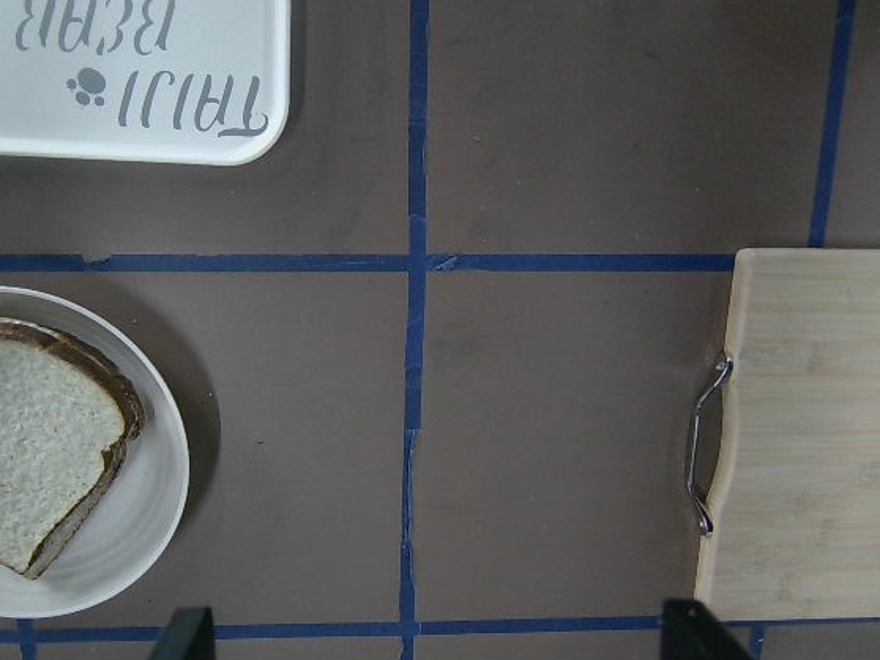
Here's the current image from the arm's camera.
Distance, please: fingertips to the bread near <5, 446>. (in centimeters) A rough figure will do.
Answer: Roughly 32 centimeters
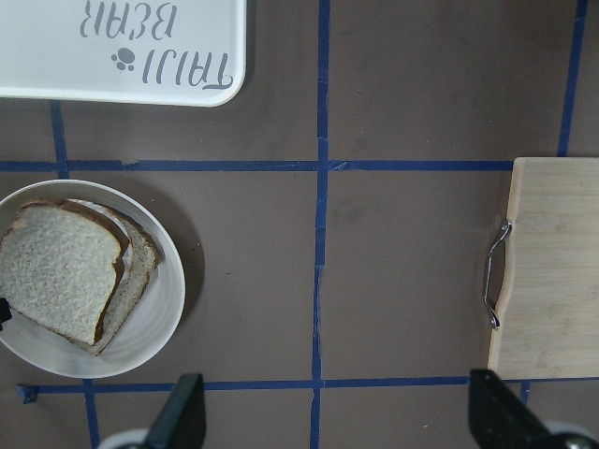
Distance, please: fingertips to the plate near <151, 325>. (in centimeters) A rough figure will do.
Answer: Roughly 33 centimeters
